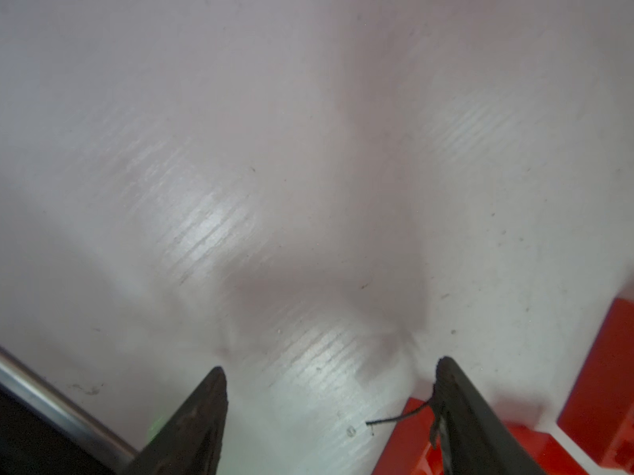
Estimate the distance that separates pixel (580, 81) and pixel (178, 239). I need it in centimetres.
about 15.0 cm
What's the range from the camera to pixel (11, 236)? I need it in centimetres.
about 8.7 cm
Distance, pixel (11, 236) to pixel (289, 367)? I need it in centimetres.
about 10.8 cm
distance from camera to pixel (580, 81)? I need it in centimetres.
about 9.4 cm
